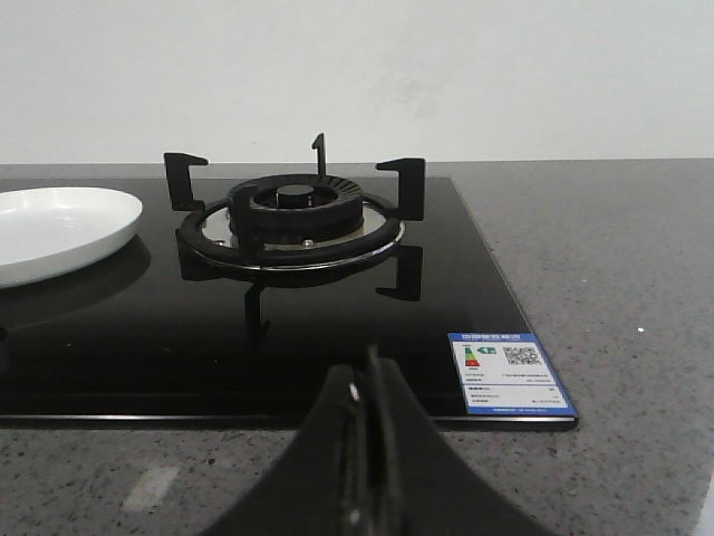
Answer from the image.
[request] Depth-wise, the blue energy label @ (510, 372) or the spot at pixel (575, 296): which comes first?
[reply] the blue energy label @ (510, 372)
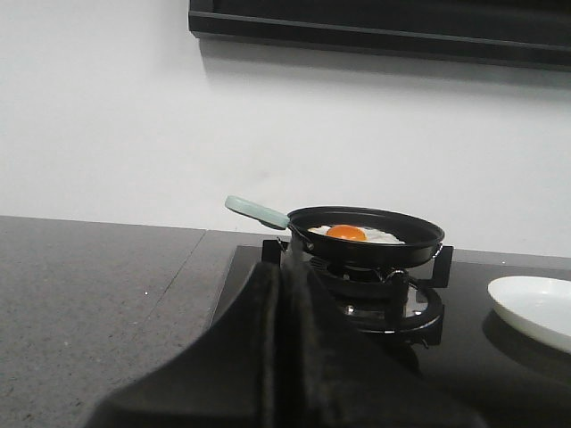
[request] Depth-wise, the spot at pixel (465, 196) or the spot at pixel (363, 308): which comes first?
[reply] the spot at pixel (363, 308)
